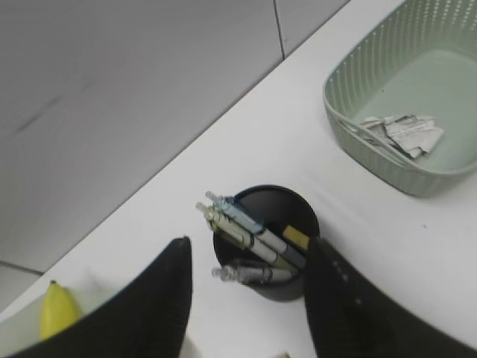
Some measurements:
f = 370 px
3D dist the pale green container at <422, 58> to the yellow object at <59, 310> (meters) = 0.452
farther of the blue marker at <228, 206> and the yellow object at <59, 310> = yellow object
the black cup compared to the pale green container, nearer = black cup
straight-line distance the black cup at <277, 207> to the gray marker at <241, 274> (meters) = 0.066
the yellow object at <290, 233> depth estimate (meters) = 0.324
